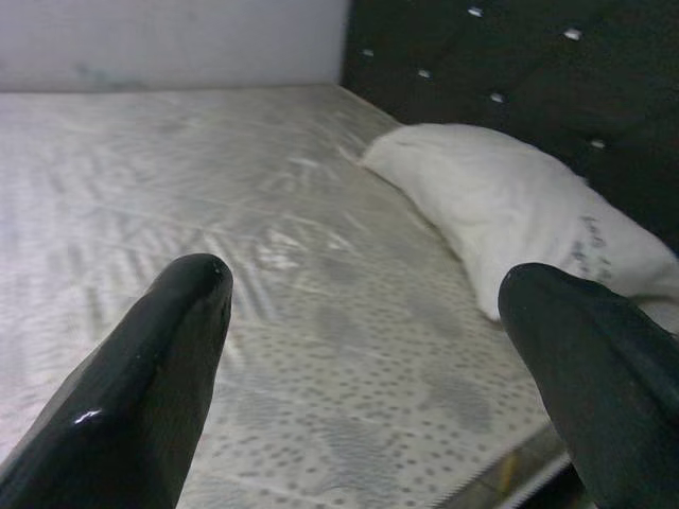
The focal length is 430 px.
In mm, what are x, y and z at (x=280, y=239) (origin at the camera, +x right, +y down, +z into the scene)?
(-103, -26, 752)

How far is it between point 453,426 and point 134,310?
1.610 feet

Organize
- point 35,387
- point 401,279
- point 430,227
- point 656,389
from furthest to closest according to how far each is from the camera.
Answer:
1. point 430,227
2. point 401,279
3. point 35,387
4. point 656,389

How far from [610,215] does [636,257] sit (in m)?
0.08

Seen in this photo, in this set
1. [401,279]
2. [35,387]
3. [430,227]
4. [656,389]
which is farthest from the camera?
[430,227]

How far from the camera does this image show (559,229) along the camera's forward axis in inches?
26.62

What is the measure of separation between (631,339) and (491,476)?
47.6 cm

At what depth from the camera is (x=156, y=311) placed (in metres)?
0.07

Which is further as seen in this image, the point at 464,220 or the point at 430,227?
the point at 430,227

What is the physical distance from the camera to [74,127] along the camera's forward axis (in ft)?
3.27

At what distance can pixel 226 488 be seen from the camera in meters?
0.41

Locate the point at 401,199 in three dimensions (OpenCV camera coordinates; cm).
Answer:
(13.6, -11.9, 94.7)

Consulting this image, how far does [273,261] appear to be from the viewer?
27.34 inches

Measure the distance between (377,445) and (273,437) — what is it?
0.367 ft

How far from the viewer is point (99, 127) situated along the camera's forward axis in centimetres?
101.6

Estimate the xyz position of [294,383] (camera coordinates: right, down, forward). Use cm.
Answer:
(-5.4, 15.4, 51.2)

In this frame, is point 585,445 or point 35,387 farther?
point 35,387

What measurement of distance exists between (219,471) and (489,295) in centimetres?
44.3

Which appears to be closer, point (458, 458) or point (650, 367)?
point (650, 367)

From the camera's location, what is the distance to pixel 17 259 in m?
0.62

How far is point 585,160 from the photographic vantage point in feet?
3.21

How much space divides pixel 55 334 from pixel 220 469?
0.901 ft

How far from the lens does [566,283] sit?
0.09 metres
